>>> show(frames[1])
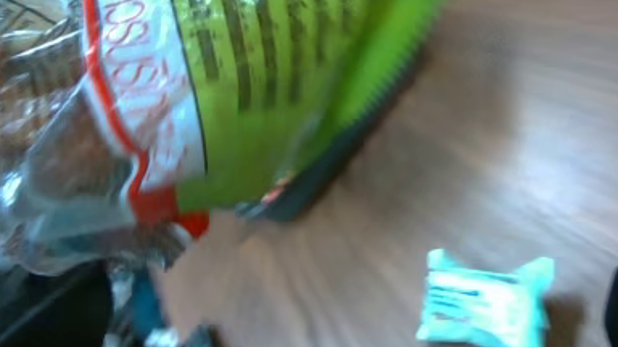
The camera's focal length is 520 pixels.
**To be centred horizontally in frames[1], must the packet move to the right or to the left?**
Left.

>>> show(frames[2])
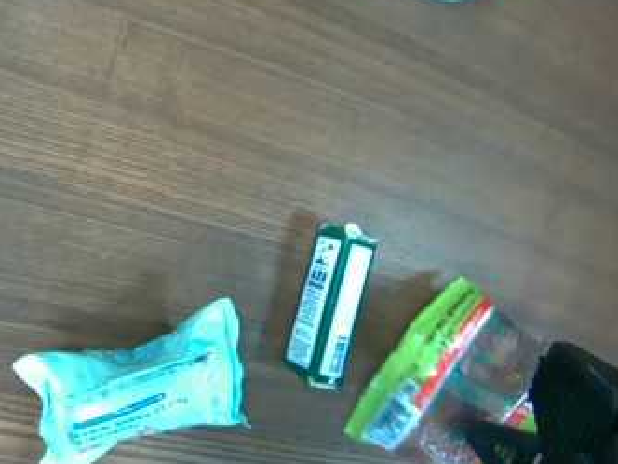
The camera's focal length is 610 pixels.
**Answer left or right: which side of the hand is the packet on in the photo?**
Left.

